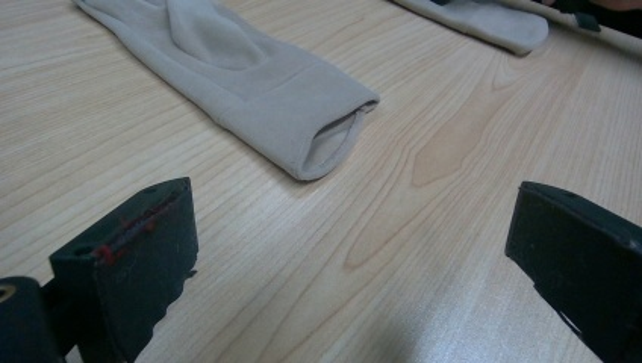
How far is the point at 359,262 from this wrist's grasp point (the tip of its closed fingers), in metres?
0.03

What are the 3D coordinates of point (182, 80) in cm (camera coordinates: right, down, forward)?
(-8.2, -6.0, 19.4)

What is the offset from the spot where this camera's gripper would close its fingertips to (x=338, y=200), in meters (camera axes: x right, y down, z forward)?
(-0.002, 0.001, 0.039)

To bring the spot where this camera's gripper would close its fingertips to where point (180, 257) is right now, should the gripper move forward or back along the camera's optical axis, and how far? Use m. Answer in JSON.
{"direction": "back", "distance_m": 0.034}

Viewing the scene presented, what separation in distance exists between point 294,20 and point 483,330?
0.26 m

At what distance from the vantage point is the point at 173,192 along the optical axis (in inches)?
3.07

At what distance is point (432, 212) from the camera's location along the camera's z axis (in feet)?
0.51

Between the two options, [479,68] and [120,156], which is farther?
[479,68]

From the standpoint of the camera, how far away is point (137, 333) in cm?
6.4

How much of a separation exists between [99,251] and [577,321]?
9.5 centimetres

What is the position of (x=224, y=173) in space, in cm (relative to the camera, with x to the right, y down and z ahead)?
(-4.5, -0.4, 15.5)

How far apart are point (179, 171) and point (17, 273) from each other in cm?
6.6

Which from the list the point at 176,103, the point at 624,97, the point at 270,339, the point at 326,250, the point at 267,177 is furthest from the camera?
the point at 624,97

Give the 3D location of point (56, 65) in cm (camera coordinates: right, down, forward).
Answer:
(-15.6, -6.9, 19.3)

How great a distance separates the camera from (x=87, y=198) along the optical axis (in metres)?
0.14

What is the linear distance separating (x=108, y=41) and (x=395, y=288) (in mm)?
236

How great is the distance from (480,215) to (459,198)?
0.01m

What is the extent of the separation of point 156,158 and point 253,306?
8.7 cm

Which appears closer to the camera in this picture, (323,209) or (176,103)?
(323,209)

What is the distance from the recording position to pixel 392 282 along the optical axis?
129mm

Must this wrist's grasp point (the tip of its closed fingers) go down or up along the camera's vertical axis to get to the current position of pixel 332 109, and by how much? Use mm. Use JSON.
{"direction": "up", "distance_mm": 50}

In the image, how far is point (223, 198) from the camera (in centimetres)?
14.5

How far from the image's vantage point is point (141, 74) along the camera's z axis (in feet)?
0.65

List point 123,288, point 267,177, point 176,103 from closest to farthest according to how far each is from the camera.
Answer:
point 123,288
point 267,177
point 176,103

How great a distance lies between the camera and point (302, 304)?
0.12m

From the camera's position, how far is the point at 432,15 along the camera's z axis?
30.5 centimetres

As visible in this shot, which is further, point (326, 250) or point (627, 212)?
point (627, 212)
